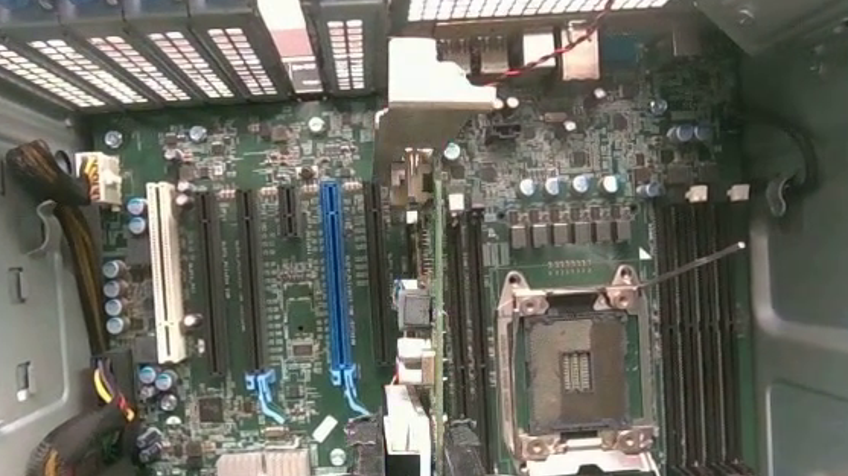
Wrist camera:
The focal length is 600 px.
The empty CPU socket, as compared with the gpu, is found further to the right in the image.
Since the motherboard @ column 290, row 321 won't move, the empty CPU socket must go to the left in the image to meet it.
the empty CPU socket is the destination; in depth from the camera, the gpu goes farther
